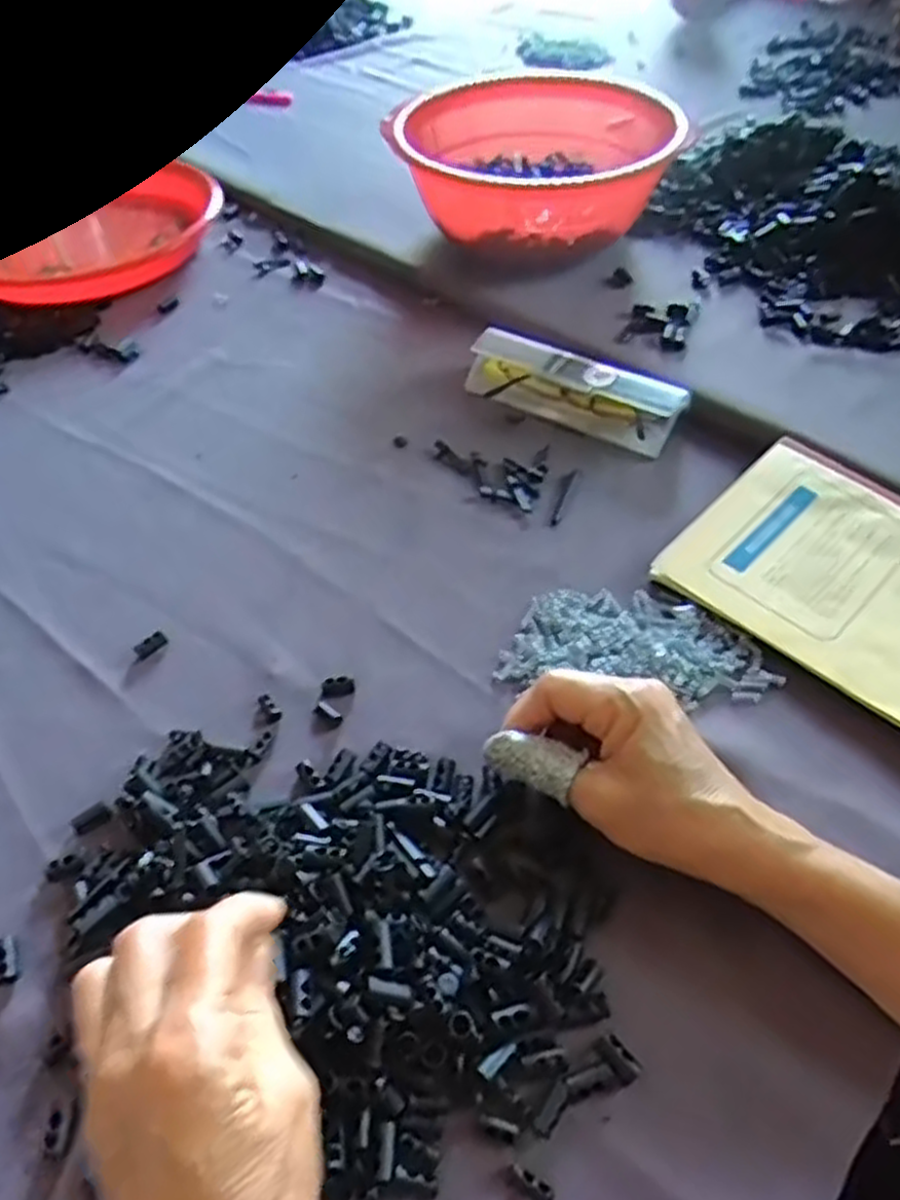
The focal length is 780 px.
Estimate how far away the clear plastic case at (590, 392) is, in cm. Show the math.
Edge pixels: (470, 349), (677, 417)
Actual span ≈ 15.2 cm
Span in pixels = √((677 − 470)² + (417 − 349)²) = 218 px
Distance = focal length × actual span ÷ span in pixels = 780 × 15.2 ÷ 218 = 54.4 cm
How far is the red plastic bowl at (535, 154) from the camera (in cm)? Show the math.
Edge pixels: (392, 152), (689, 126)
Actual span ≈ 25.8 cm
Span in pixels = √((689 − 392)² + (152 − 126)²) = 298 px
Distance = focal length × actual span ÷ span in pixels = 780 × 25.8 ÷ 298 = 67.5 cm
